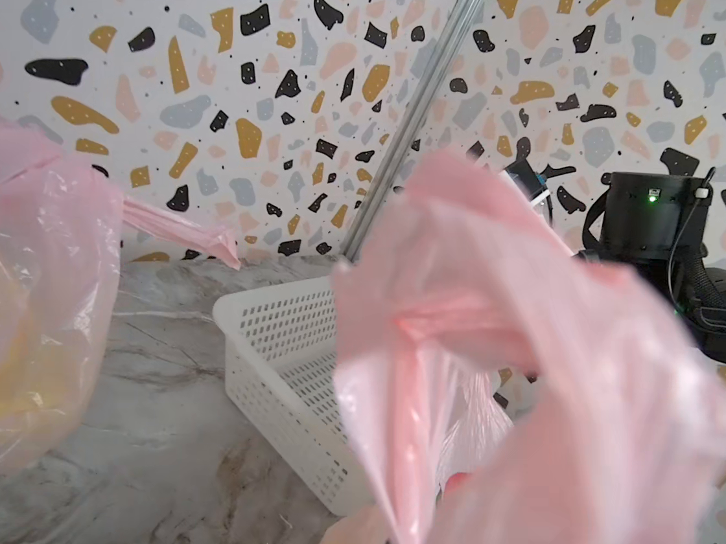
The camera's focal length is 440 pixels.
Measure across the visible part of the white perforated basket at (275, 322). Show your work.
Real size ≈ 20.8 cm
Edge pixels: (268, 286), (306, 484)
Apparent size = √((306 − 268)² + (484 − 286)²) = 202 px
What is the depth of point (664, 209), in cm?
32.9
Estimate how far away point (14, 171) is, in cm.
29.6
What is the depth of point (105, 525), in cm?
33.5
